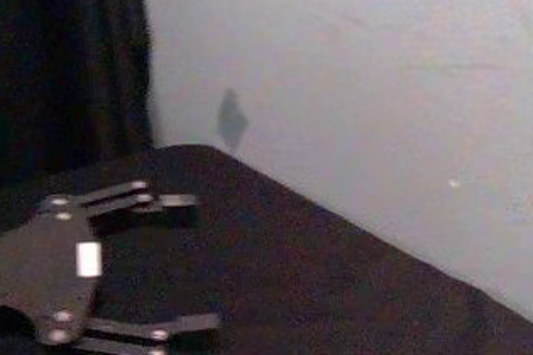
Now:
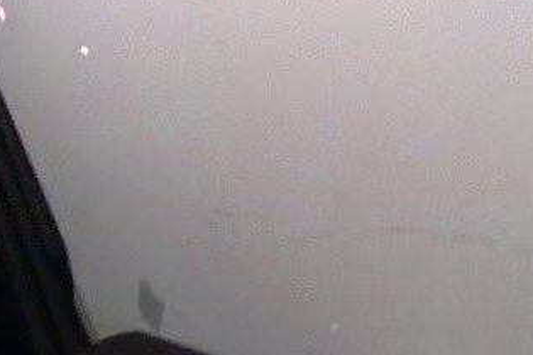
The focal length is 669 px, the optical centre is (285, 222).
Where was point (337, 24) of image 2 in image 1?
out of view
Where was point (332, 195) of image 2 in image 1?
[512, 13]
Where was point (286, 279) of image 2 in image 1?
[411, 115]
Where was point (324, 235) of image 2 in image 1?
[481, 66]
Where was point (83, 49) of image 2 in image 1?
out of view
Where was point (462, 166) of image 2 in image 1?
out of view
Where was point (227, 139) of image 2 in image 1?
out of view
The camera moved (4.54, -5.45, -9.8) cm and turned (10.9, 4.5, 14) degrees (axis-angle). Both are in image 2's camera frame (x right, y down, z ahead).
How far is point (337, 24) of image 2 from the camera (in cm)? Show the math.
Same point in image 1: out of view, so can't triangulate
Estimated depth ~ 47.5 cm
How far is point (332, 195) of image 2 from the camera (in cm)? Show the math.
Same point in image 1: (512, 13)
Lens distortion: small
With the camera's turn undone = (512, 13) rotated by (-10.9, -4.5, -14) degrees = (408, 109)
Disparity in y = 109 - 195 = -86 px
Pixels from centre = 109 - 222 = -113 px
Depth = (focal length * move down - pixels from centre * move ahead) / disparity = (669 * (-5.45) - (-113) * (-9.8)) / (-86) = (-3646.05 - 1107.4) / (-86) = -4753.45 / (-86) = 55.3 cm
